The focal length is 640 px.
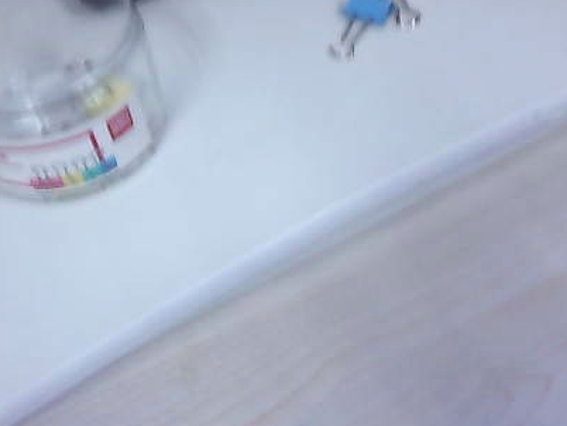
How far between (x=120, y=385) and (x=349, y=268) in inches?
5.15

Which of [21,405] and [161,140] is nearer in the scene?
[21,405]

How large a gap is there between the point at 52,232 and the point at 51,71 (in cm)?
11.2

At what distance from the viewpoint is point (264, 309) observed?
1.093 ft

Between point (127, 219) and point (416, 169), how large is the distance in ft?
0.460

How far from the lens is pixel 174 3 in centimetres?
39.3

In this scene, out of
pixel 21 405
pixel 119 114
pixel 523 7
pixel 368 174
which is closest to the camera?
pixel 21 405

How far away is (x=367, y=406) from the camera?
30.1 cm

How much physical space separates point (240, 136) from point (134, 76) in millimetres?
65

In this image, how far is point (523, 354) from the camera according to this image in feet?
1.021

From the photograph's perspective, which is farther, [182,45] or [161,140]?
[182,45]

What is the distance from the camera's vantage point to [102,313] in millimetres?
272

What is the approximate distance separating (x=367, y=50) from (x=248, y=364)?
18.3 centimetres

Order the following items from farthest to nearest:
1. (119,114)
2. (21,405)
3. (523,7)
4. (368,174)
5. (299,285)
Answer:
(523,7) → (299,285) → (368,174) → (119,114) → (21,405)

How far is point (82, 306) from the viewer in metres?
0.274

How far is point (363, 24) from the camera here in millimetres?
369

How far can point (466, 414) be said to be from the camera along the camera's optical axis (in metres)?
0.296

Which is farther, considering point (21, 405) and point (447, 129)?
point (447, 129)

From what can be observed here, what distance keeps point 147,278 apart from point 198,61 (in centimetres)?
14.1

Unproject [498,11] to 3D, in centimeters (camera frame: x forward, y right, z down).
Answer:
(37.0, 12.3, -11.5)

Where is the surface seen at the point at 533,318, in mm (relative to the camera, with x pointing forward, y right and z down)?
(322, 124, 52)

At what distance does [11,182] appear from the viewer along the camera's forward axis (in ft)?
0.971

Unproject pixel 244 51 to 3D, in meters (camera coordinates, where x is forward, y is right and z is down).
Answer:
(0.364, -0.022, -0.092)
